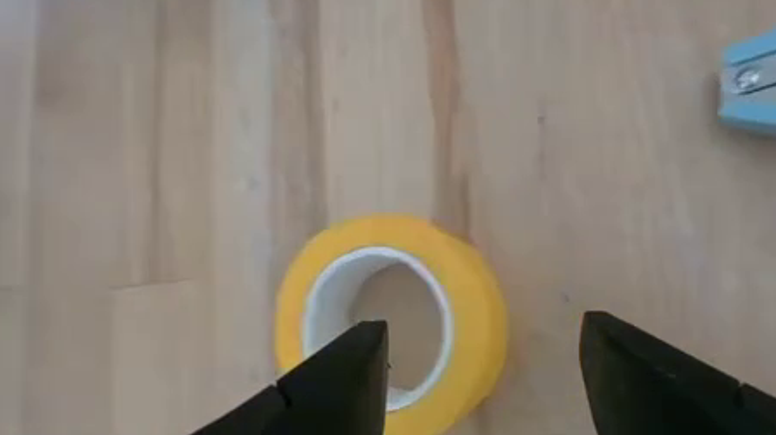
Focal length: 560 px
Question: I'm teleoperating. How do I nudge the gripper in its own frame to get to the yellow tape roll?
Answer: 25 mm left; 2 mm up; 45 mm forward

